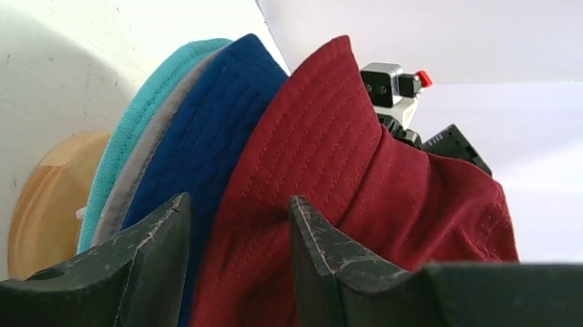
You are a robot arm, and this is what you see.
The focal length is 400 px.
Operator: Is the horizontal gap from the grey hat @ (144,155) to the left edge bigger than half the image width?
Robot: no
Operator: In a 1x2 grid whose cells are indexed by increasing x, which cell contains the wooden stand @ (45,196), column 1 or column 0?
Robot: column 0
